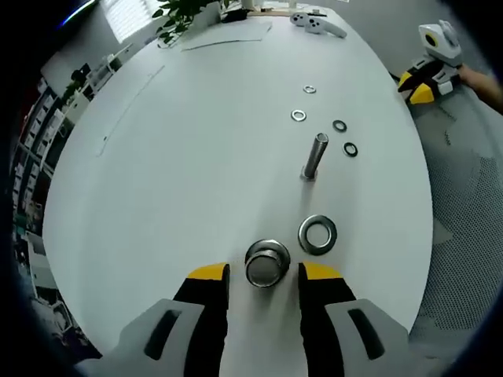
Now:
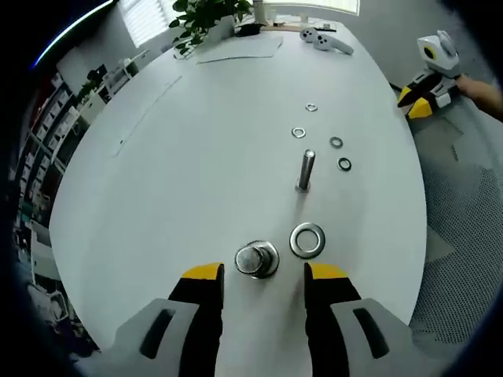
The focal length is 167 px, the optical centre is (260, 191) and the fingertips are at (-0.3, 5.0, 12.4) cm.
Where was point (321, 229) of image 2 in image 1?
[332, 222]
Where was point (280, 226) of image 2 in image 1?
[286, 218]
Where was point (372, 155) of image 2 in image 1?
[376, 139]
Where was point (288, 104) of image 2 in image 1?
[284, 87]
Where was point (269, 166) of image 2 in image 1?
[268, 153]
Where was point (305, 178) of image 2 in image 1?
[313, 165]
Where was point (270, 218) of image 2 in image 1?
[275, 211]
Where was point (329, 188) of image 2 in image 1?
[336, 177]
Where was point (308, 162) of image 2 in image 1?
[319, 148]
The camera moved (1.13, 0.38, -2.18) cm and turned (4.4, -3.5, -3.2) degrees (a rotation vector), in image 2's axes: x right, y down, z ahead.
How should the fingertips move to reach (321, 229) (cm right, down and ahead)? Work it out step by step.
In image 1: (332, 222)
Lens distortion: small
Without the rotation = (332, 222) rotated by (-4.4, 3.5, 3.2) degrees = (344, 241)
Parallax in x = 344 − 321 = 23 px
Pixels from centre = 344 − 260 = 84 px
Depth = (focal length × move right − pixels from centre × move ahead) ÷ parallax = (167 × 1.13 − 84 × (-2.18)) ÷ 23 = (188.71 − (-183.12)) ÷ 23 = 371.83 ÷ 23 = 16.2 cm
Right of the camera ≈ 6.3 cm
Down from the camera ≈ 4.0 cm
From the fingertips = (right, down, depth) − fingertips = (6.3, 4.0, 16.2) − (-0.3, 5.0, 12.4) = (6.6, -1.0, 3.8) cm
Between the fingers? no
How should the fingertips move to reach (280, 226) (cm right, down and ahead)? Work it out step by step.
In image 1: (286, 218)
Lens distortion: small
Without the rotation = (286, 218) rotated by (-4.4, 3.5, 3.2) degrees = (295, 233)
Parallax in x = 295 − 280 = 15 px
Pixels from centre = 295 − 260 = 35 px
Depth = (focal length × move right − pixels from centre × move ahead) ÷ parallax = (167 × 1.13 − 35 × (-2.18)) ÷ 15 = (188.71 − (-76.3)) ÷ 15 = 265.01 ÷ 15 = 17.7 cm
Right of the camera = (x − centre x) × depth ÷ focal length = (280 − 260) × 17.7 ÷ 167 = 2.1 cm
Down from the camera = (y − centre y) × depth ÷ focal length = (226 − 191) × 17.7 ÷ 167 = 3.7 cm
From the fingertips = (right, down, depth) − fingertips = (2.1, 3.7, 17.7) − (-0.3, 5.0, 12.4) = (2.4, -1.3, 5.3) cm
Between the fingers? no
